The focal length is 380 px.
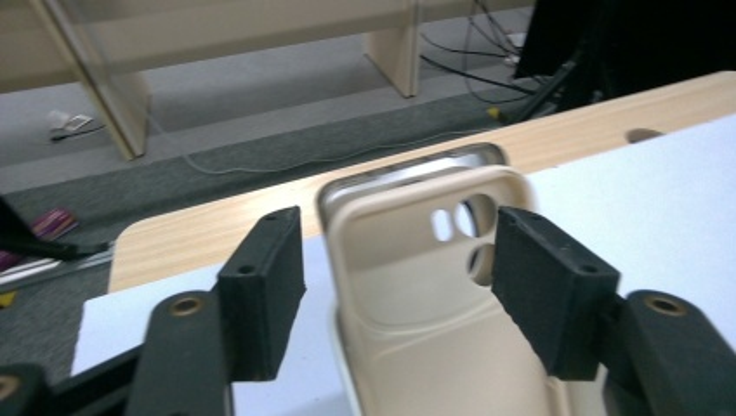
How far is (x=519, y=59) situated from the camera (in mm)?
1427

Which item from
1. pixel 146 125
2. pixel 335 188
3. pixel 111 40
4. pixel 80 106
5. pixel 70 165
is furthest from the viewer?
pixel 80 106

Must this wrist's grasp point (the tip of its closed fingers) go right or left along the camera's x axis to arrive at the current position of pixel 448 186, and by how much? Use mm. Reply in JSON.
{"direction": "right", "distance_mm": 21}

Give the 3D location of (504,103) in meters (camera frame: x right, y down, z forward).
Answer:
(0.616, -0.474, 1.686)

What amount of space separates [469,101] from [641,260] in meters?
1.544

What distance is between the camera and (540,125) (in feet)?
1.450

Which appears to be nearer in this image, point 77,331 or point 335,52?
point 77,331

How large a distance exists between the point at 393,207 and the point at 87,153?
1.836 m

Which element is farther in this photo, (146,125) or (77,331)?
(146,125)

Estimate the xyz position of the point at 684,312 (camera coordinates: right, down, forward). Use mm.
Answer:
(54, 18, 64)

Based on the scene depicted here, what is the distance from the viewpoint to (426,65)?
197.6cm

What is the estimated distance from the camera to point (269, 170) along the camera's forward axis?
1.414 meters

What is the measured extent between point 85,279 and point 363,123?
111.6 cm

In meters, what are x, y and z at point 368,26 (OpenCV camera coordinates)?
(0.008, -0.720, 1.485)

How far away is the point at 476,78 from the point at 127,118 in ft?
5.111

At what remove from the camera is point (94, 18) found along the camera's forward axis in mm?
1176

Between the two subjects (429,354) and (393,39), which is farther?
(393,39)

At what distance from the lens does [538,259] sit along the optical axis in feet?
0.267

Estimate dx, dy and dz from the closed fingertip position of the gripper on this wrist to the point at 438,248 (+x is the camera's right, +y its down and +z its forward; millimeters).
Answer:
(18, 8, 32)

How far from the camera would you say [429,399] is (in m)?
0.148

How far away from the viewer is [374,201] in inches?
5.24

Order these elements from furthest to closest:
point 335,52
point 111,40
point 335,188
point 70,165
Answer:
1. point 335,52
2. point 70,165
3. point 111,40
4. point 335,188

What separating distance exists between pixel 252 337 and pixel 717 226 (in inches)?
14.93

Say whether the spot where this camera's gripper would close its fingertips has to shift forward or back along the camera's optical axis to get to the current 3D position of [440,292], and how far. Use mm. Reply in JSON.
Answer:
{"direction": "forward", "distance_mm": 34}

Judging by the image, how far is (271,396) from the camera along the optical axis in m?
0.219

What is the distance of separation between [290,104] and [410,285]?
173.6cm

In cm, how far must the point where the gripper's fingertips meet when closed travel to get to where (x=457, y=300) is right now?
5.3
